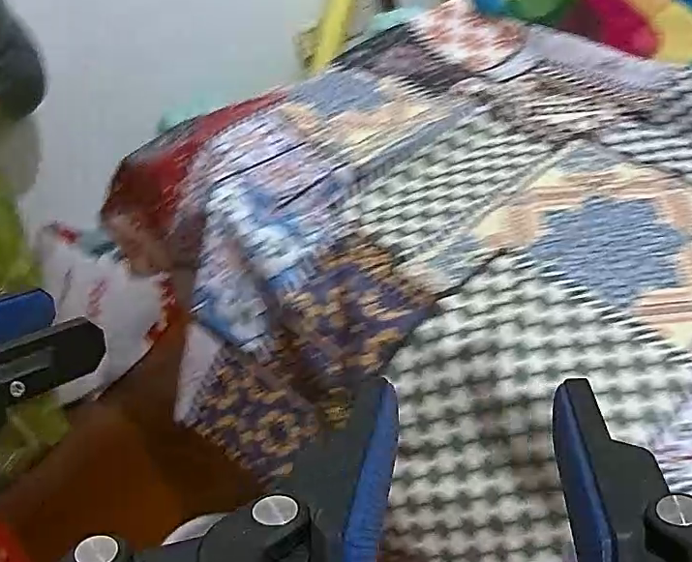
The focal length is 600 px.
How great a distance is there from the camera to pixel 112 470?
97.2 cm

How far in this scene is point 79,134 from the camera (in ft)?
3.889

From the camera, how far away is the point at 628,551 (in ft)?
0.223

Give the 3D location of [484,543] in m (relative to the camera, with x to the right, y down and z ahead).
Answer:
(0.090, 0.187, 0.385)

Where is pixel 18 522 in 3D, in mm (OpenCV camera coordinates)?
(-628, 443, 927)

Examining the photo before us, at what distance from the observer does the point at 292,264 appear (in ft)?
1.665

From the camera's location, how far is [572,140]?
56.4cm

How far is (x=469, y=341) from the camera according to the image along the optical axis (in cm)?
41.7

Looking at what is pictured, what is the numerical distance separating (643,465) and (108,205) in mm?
767

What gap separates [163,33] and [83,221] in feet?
1.495

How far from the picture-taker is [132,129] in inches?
49.32

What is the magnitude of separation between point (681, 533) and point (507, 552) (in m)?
0.352

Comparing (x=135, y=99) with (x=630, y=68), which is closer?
(x=630, y=68)

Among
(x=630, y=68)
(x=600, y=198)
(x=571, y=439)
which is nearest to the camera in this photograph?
(x=571, y=439)

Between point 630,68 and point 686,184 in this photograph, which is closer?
point 686,184

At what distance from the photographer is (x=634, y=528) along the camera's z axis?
0.071 meters

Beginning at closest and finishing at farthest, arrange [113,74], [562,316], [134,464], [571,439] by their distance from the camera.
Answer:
[571,439], [562,316], [134,464], [113,74]

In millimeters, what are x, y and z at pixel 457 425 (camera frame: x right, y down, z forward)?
(77, 104, 416)

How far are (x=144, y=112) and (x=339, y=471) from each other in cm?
130.9

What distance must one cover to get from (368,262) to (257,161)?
16.3cm

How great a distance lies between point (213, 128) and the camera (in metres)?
0.626

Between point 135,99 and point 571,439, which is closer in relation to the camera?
point 571,439

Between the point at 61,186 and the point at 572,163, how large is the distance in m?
1.100
